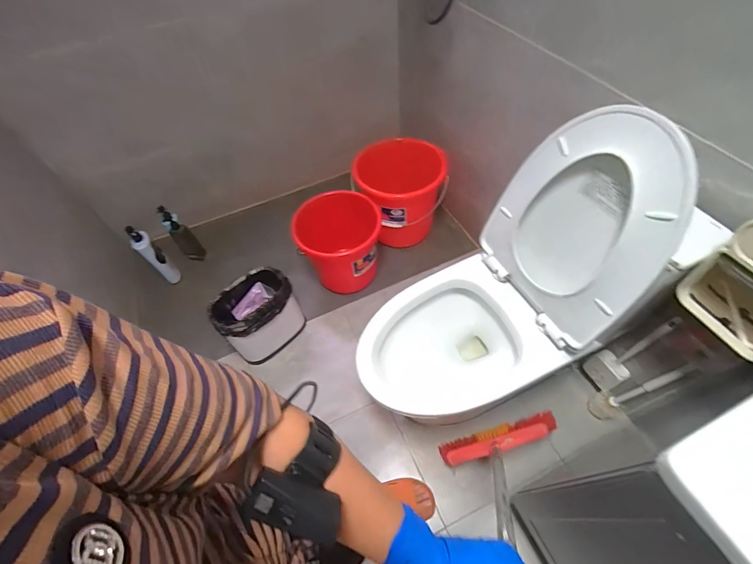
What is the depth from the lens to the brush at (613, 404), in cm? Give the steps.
Opposite edges: (587, 405), (697, 369)
True span parallel to the image plane ≈ 32.2 cm
Span in the image = √((697 − 587)² + (405 − 369)²) = 116 px
Focal length ≈ 350 px
Depth = focal length × true span ÷ span in the image = 350 × 32.2 ÷ 116 = 97.2 cm
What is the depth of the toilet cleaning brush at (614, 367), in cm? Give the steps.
Opposite edges: (588, 378), (682, 320)
True span parallel to the image plane ≈ 30.5 cm
Span in the image = √((682 − 588)² + (378 − 320)²) = 110 px
Depth = focal length × true span ÷ span in the image = 350 × 30.5 ÷ 110 = 97.0 cm
